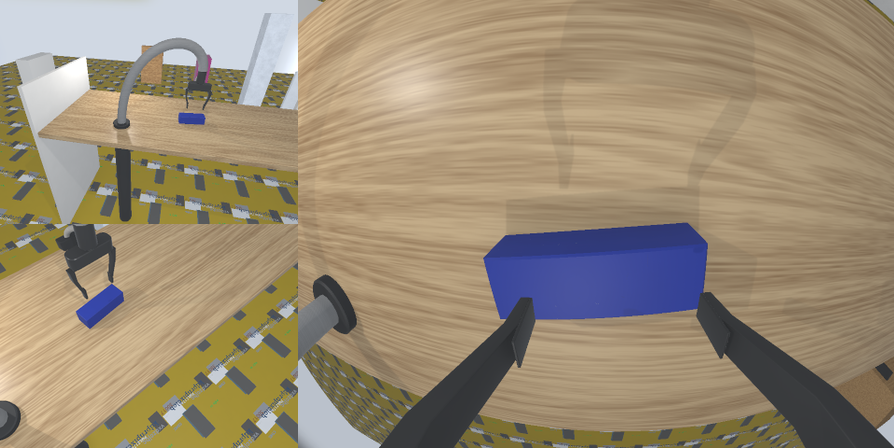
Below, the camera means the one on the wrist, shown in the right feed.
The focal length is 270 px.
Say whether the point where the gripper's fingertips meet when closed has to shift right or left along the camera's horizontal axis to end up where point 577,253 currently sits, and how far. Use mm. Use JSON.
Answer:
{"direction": "left", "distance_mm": 21}

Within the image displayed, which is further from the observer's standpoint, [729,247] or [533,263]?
[729,247]

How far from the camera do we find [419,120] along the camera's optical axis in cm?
17.4

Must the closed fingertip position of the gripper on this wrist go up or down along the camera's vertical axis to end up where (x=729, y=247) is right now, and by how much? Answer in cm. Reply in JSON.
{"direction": "up", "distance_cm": 2.3}

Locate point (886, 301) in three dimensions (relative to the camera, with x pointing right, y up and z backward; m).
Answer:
(0.456, -0.122, -0.222)

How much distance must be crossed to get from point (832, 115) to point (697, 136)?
14.8 cm

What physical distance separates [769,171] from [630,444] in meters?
2.305

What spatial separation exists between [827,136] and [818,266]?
129mm

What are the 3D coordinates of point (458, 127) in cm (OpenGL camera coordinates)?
(-10.6, 7.4, -17.6)

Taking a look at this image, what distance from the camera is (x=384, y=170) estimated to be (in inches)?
7.35

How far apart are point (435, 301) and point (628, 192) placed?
0.700ft

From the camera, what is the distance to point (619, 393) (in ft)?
0.837

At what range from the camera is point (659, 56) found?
0.159 metres

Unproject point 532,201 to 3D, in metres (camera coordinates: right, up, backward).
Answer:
(-0.047, 0.016, -0.193)

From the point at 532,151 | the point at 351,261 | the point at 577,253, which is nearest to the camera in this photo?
the point at 577,253

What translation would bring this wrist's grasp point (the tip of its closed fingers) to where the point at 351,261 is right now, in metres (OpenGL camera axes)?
(-0.301, -0.002, -0.095)

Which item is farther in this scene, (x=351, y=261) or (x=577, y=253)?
(x=351, y=261)

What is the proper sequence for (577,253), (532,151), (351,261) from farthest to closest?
(351,261)
(532,151)
(577,253)

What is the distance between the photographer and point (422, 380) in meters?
0.272

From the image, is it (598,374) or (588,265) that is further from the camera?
(598,374)

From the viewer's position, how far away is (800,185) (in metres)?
0.181

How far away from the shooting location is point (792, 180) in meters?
0.180

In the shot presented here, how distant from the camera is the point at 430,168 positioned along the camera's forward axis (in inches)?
7.31

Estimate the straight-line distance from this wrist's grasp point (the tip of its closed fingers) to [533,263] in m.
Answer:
0.061

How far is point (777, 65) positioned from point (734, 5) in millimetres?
61

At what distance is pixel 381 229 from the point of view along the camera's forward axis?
0.204 metres

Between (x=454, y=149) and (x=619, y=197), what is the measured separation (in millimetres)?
133
